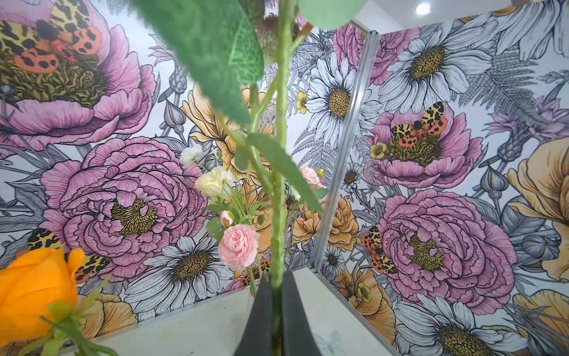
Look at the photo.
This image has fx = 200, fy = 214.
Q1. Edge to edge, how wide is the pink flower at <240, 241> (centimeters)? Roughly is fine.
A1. 7 cm

